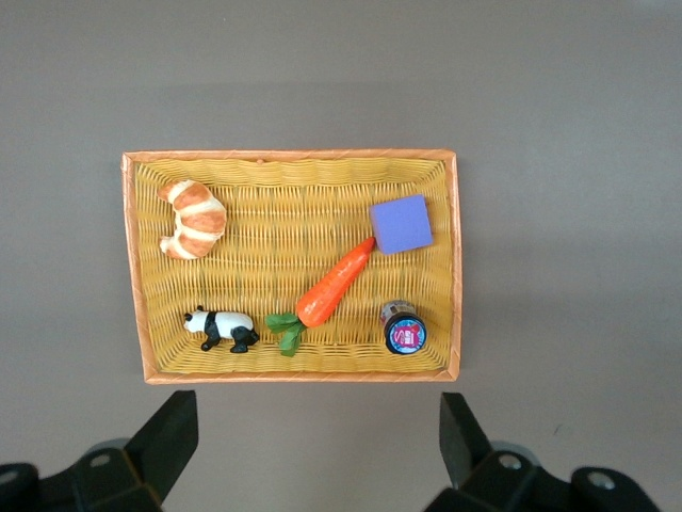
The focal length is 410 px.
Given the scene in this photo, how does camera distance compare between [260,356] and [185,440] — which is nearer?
[185,440]

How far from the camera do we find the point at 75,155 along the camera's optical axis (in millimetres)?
537

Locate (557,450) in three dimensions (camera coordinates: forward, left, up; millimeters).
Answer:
(596, -311, -277)

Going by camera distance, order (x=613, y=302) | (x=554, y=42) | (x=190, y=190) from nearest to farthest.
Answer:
(x=190, y=190) → (x=554, y=42) → (x=613, y=302)

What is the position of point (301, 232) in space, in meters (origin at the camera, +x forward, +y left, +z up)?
(0.548, 0.057, 0.038)

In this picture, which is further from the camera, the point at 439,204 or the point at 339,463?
the point at 339,463

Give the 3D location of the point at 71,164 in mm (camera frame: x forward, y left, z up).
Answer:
(538, 358, 126)

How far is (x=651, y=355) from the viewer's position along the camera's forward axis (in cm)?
58.1

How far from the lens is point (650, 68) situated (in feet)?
1.756

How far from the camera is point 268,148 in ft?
1.770

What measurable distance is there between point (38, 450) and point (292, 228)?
483 millimetres

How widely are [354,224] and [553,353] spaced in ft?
1.100

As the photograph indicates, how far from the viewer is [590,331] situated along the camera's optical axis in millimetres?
576

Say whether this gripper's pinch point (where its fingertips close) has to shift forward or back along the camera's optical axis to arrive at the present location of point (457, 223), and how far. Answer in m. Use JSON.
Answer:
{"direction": "forward", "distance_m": 0.318}

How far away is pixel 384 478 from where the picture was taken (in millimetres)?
598

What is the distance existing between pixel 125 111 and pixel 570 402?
0.729 m

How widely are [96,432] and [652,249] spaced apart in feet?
2.690

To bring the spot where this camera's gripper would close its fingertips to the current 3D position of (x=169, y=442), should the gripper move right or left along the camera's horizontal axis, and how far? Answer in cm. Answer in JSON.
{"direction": "left", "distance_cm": 4.4}

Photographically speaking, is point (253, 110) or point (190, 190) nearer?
point (190, 190)

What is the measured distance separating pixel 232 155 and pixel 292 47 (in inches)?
6.75

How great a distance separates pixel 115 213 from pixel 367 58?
389mm

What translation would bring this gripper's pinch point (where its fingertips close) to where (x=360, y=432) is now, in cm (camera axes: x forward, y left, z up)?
(42.5, -3.4, -18.3)

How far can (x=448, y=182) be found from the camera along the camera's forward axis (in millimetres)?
487

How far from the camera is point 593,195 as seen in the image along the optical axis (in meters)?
0.554

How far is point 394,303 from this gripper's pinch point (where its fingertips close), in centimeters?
38.3

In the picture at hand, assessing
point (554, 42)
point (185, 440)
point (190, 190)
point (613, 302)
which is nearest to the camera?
point (185, 440)

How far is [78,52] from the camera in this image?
52.2cm
